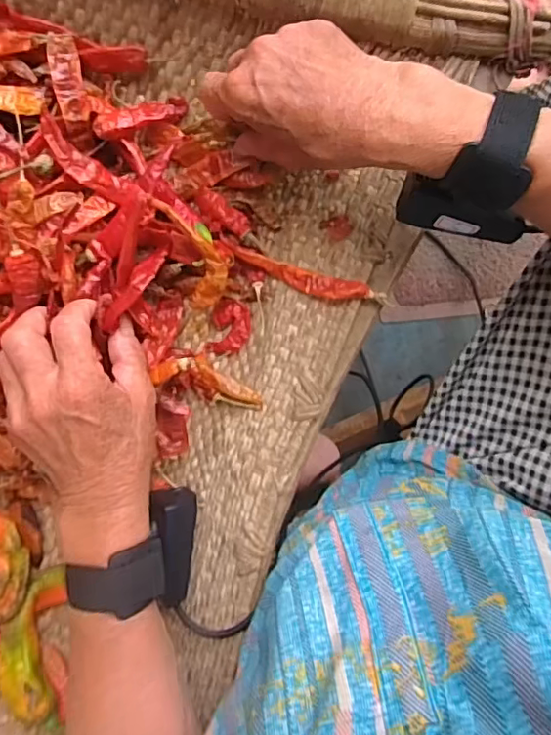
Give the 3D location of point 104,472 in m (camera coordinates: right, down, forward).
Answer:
(-0.099, 0.057, 0.343)

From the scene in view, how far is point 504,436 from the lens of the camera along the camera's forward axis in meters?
0.387

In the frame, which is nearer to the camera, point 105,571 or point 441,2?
point 441,2

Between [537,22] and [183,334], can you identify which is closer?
[537,22]

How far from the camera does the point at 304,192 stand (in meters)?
0.366

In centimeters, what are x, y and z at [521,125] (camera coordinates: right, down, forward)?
(11.4, -11.3, 23.5)

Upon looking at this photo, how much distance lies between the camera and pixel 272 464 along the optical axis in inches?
15.63

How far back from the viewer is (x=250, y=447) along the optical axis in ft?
1.317

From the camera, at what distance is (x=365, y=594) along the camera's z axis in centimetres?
32.9

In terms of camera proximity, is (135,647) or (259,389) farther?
(259,389)

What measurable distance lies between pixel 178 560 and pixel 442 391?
218 millimetres

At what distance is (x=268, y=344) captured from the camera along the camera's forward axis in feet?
1.289

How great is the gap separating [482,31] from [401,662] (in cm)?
34.1

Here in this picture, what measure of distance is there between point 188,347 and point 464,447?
21.4cm

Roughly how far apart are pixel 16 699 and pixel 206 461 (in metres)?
0.205

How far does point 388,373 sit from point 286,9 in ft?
1.721

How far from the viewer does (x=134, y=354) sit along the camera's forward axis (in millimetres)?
365

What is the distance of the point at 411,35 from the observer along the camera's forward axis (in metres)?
0.302

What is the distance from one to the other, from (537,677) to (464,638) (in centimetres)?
4.4

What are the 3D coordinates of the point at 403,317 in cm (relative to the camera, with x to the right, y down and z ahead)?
(17.5, -7.3, 73.8)

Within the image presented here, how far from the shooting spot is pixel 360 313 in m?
0.374
